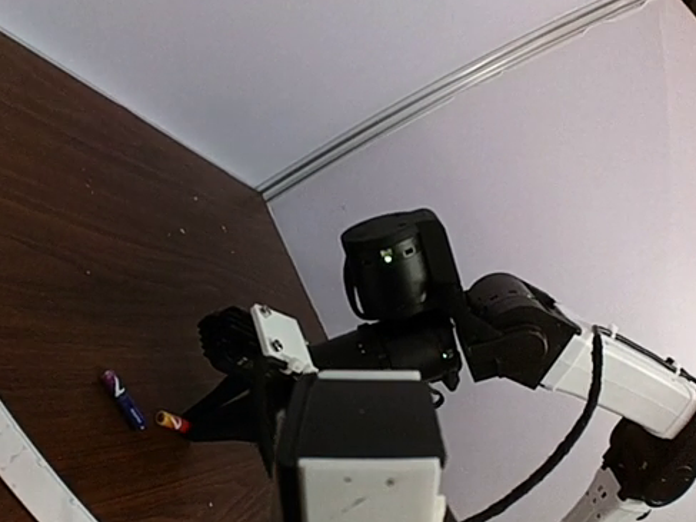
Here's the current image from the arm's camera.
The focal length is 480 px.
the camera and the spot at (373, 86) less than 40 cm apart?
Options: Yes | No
No

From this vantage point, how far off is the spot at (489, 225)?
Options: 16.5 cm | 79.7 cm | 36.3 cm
79.7 cm

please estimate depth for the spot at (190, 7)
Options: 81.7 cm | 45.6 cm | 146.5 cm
45.6 cm

